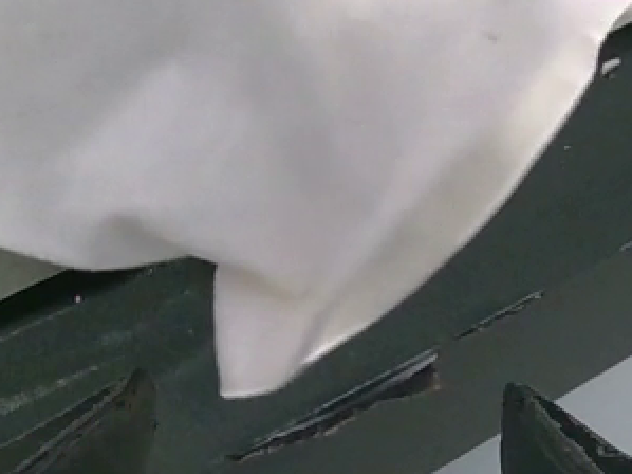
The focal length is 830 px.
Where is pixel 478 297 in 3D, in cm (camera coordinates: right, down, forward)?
(4.4, 1.7, 22.3)

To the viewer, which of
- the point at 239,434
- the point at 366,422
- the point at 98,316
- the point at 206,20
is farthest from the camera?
the point at 366,422

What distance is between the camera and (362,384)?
0.719 feet

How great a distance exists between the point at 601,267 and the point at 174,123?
0.460 ft

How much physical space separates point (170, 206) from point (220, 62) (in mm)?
31

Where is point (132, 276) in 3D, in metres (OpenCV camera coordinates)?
(-0.038, 0.008, 0.174)

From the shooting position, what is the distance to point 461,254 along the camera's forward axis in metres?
0.212

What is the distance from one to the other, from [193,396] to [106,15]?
0.091 metres

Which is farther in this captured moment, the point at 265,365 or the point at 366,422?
the point at 366,422

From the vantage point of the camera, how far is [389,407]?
0.751 feet

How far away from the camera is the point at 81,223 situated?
164 millimetres

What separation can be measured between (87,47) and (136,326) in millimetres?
62

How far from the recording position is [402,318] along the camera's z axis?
0.213 metres

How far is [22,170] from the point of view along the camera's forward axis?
0.153 m

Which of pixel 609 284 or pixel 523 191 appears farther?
pixel 609 284

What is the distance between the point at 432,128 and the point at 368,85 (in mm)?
19

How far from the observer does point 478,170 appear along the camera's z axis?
7.55 inches

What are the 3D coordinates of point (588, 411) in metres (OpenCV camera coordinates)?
(0.097, 0.062, 0.285)

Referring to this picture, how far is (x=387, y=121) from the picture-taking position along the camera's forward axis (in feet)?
0.599

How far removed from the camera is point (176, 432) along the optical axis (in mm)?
198

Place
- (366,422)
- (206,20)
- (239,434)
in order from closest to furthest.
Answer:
1. (206,20)
2. (239,434)
3. (366,422)

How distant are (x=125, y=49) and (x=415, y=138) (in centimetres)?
6.7

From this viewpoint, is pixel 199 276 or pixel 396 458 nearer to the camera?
pixel 199 276
